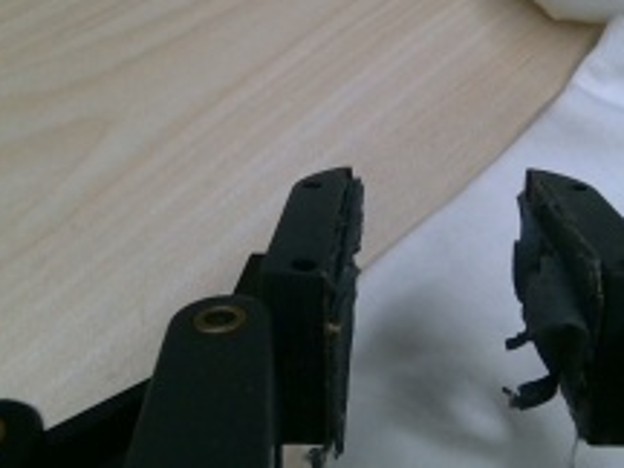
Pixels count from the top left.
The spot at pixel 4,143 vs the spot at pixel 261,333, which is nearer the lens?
spot at pixel 261,333
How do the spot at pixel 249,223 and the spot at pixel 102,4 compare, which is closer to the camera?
spot at pixel 249,223
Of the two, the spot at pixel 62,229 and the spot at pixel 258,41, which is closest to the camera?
spot at pixel 62,229
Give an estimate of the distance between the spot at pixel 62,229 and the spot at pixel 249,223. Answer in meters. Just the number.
0.043
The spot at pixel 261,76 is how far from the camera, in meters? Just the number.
0.173
